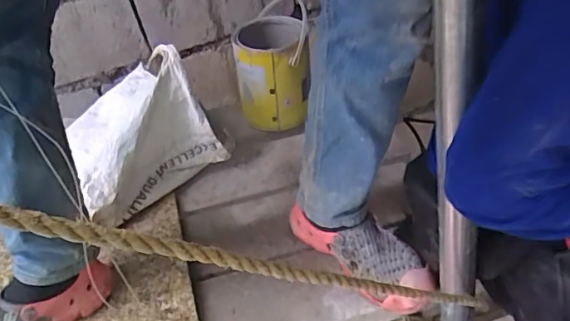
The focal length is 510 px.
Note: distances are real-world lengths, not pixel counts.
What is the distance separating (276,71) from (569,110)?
697 millimetres

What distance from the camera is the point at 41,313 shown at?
0.720m

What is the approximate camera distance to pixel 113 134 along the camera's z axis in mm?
905

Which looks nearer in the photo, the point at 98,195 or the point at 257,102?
the point at 98,195

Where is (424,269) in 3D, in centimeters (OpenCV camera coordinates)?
(21.0, 16.5, 77.9)

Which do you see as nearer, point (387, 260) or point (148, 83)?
point (387, 260)

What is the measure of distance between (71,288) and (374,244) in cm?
46.2

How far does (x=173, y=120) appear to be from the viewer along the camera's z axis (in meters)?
0.968

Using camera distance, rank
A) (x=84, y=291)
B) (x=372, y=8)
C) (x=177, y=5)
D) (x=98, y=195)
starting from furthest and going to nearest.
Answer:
(x=177, y=5)
(x=98, y=195)
(x=84, y=291)
(x=372, y=8)

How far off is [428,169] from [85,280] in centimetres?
53.6

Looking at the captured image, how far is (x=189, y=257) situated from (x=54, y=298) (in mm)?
484

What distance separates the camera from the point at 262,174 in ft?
3.431

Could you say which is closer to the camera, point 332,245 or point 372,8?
point 372,8

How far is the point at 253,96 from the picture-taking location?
110.7 cm

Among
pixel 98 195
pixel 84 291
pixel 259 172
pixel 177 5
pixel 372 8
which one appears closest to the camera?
pixel 372 8

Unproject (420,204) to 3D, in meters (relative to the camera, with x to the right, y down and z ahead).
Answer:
(0.204, 0.067, 0.781)

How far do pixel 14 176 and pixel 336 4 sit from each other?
43.4 cm

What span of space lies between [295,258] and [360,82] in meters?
0.344

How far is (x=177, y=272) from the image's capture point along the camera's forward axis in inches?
32.85

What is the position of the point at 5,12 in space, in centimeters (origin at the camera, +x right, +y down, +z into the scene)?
(-28.4, -15.0, 51.5)

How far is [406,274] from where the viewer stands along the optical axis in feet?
2.531

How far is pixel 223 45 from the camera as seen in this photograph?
4.404 ft

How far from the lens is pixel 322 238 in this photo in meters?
0.824
